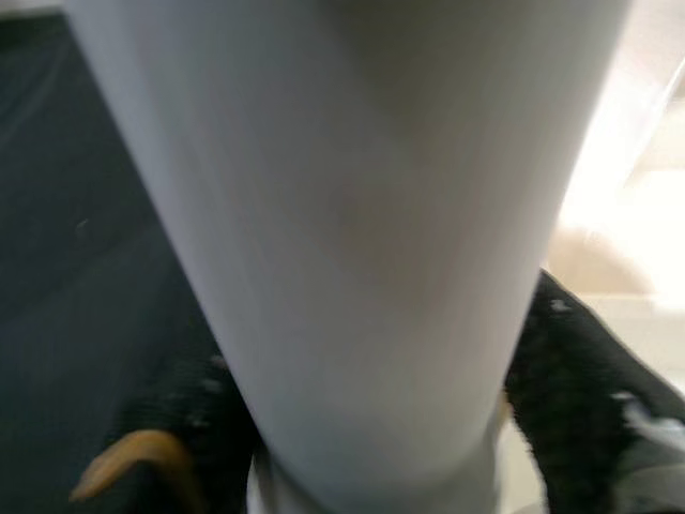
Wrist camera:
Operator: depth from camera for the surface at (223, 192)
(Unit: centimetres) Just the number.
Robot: 4.9
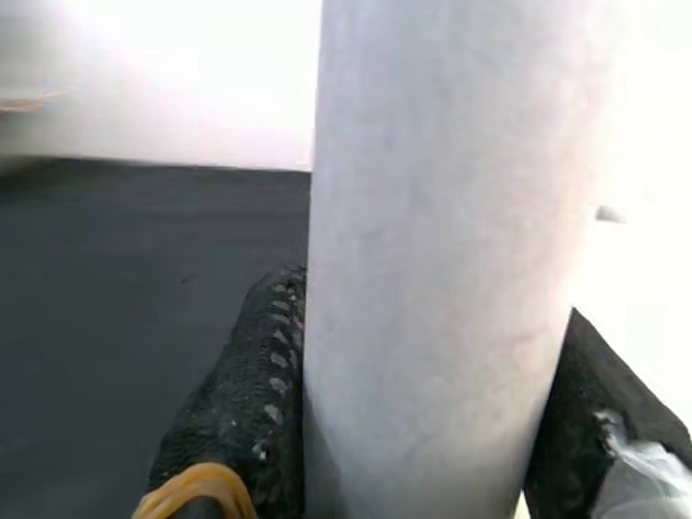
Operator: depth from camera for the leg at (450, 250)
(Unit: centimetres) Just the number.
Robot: 5.2
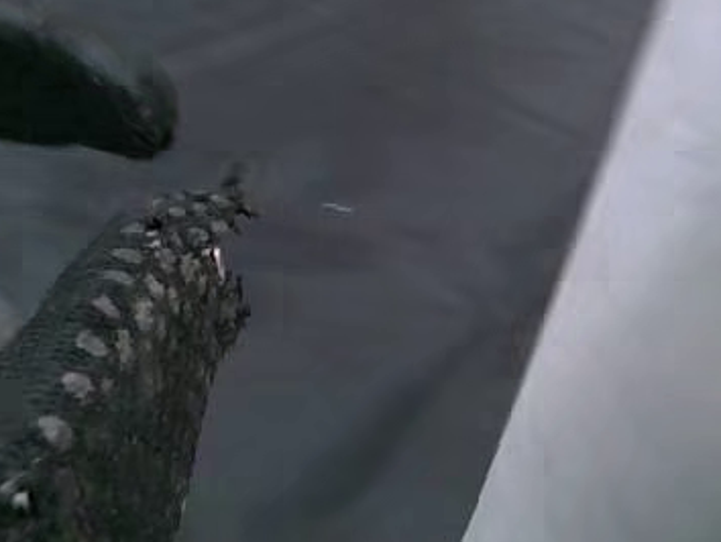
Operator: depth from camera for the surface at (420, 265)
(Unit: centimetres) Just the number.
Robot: 30.5
